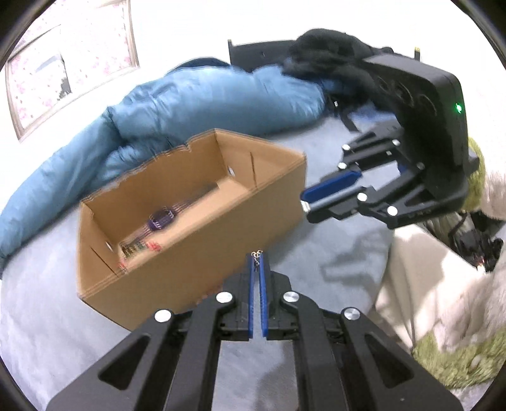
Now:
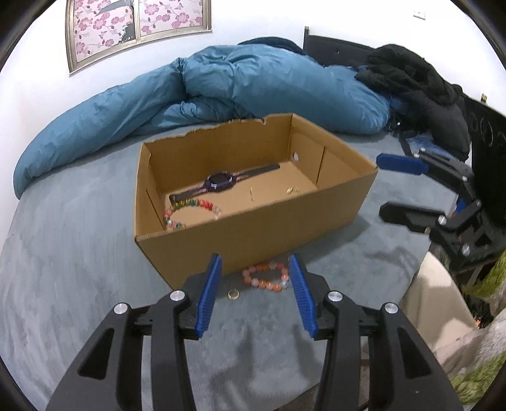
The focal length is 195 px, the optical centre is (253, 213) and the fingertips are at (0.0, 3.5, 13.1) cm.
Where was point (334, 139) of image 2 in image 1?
[255, 143]
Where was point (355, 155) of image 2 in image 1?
[278, 151]
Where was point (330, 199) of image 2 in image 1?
[266, 203]
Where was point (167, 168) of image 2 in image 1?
[112, 220]
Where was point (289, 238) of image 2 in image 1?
[237, 255]
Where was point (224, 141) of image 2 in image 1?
[155, 179]
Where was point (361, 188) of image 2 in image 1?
[295, 182]
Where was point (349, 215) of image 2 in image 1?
[295, 213]
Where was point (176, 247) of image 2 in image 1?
[125, 293]
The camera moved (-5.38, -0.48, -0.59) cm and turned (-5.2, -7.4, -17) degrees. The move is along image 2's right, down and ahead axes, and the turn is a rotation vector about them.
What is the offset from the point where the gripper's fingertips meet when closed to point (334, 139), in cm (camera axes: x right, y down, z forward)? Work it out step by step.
Same point in image 1: (255, 143)
Lens distortion: too large to triangulate
Depth ≈ 27.8 cm
Right of the camera ≈ 13.1 cm
Down from the camera ≈ -11.9 cm
From the fingertips = (right, down, depth) - fingertips = (13.1, -11.9, 27.8) - (0.0, 3.5, 13.1) = (13.1, -15.4, 14.7) cm
If I closed now, would that point be between the fingertips? no
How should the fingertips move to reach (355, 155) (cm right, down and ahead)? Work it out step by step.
Same point in image 1: (278, 151)
Lens distortion: too large to triangulate
Depth ≈ 25.0 cm
Right of the camera ≈ 15.1 cm
Down from the camera ≈ -8.6 cm
From the fingertips = (right, down, depth) - fingertips = (15.1, -8.6, 25.0) - (0.0, 3.5, 13.1) = (15.1, -12.1, 11.9) cm
If I closed now, would that point be between the fingertips? no
